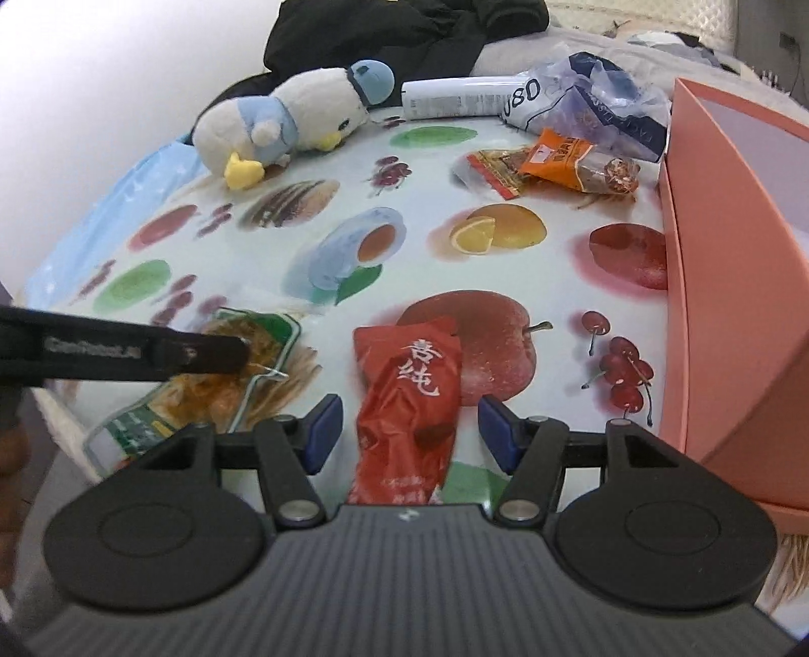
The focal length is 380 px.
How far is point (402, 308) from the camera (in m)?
0.231
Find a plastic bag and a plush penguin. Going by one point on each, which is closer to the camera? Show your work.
Plastic bag: pixel (411, 366), depth ≈ 15.2 cm
Plush penguin: pixel (242, 135), depth ≈ 35.8 cm
Depths: 15.2 < 35.8
Answer: plastic bag
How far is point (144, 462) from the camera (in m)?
0.064
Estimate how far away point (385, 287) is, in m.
0.246
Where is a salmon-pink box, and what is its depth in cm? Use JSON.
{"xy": [728, 304], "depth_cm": 10.1}
